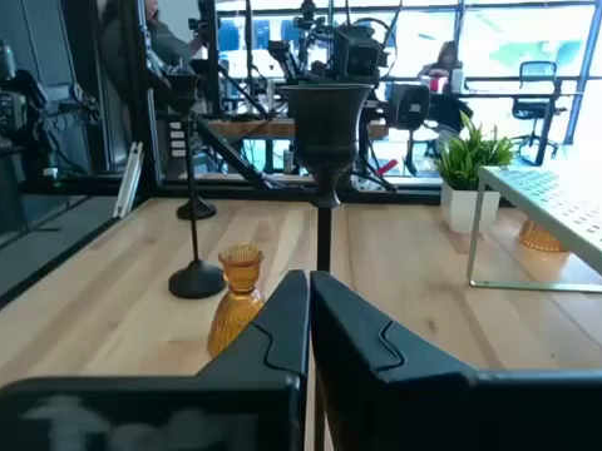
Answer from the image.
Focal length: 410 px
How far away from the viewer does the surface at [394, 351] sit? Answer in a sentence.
The distance from the camera to the surface at [394, 351] is 66 mm.

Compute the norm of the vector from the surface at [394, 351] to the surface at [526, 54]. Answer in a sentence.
Measured point to point, the surface at [394, 351] and the surface at [526, 54] are 3479 mm apart.

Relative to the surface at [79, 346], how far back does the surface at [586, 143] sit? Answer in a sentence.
The front-to-back separation from the surface at [79, 346] back to the surface at [586, 143] is 2674 mm.

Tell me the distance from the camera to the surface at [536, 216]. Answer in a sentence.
In this image, the depth of the surface at [536, 216] is roughly 324 mm.

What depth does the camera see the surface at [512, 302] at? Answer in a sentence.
The distance between the lens and the surface at [512, 302] is 449 mm.

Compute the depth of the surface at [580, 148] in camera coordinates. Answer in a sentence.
By my estimate, the surface at [580, 148] is 3058 mm from the camera.

